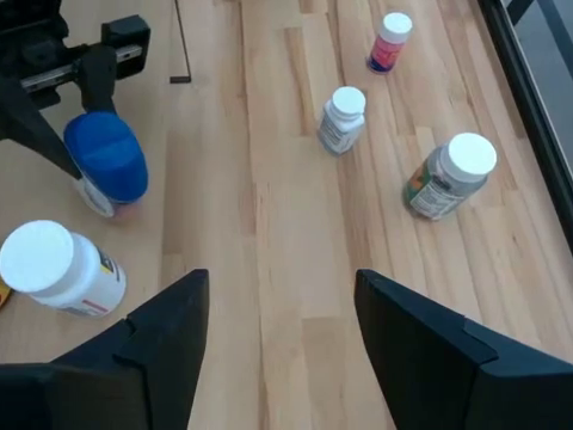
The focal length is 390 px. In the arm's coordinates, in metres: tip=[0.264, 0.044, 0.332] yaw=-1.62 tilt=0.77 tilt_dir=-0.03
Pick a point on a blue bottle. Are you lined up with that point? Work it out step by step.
Blue bottle: pixel (100, 139)
Where the gripper would land if lowered straight down: (264, 358)
Offset right in the image ~ -0.108 m
Offset up in the image ~ 0.117 m
Image right, in the arm's axes = (cos(yaw), sin(yaw)) = (cos(-1.62), sin(-1.62)) = (-0.049, -0.999)
Image up, in the arm's axes = (-sin(yaw), cos(yaw)) = (0.999, -0.049)
Move = offset right * image right + offset up * image up = -0.108 * (-0.049, -0.999) + 0.117 * (0.999, -0.049) = (0.122, 0.102) m
New position = tip + move = (0.264, 0.044) + (0.122, 0.102) = (0.386, 0.146) m
Length of the move = sqrt(0.122**2 + 0.102**2) = 0.159 m
Lined up (within 0.02 m)? 0.159 >= 0.02, so no
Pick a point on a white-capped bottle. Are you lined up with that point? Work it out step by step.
White-capped bottle: pixel (342, 126)
Where the gripper would land if lowered straight down: (264, 358)
Offset right in the image ~ 0.095 m
Offset up in the image ~ 0.262 m
Image right, in the arm's axes = (cos(yaw), sin(yaw)) = (cos(-1.62), sin(-1.62)) = (-0.049, -0.999)
Image up, in the arm's axes = (-sin(yaw), cos(yaw)) = (0.999, -0.049)
Move = offset right * image right + offset up * image up = 0.095 * (-0.049, -0.999) + 0.262 * (0.999, -0.049) = (0.257, -0.108) m
New position = tip + move = (0.264, 0.044) + (0.257, -0.108) = (0.521, -0.064) m
Length of the move = sqrt(0.257**2 + (-0.108)**2) = 0.279 m
Lined up (within 0.02 m)? 0.279 >= 0.02, so no
